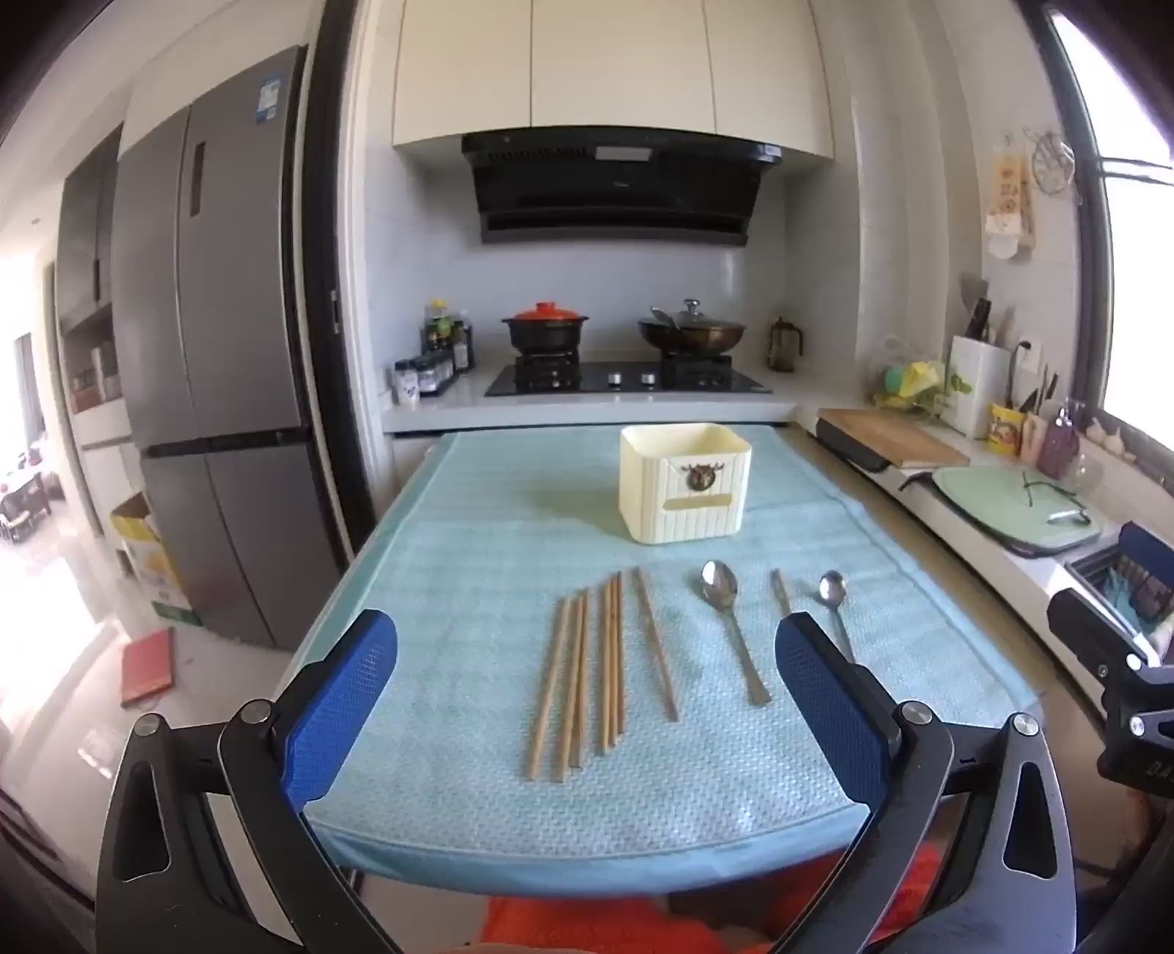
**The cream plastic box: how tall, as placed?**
approx. 12.3 cm

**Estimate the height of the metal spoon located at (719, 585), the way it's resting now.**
approx. 2.2 cm

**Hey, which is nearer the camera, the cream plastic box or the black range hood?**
the cream plastic box

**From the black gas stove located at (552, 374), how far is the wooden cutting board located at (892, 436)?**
approx. 87.6 cm

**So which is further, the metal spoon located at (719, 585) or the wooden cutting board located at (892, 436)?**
the wooden cutting board

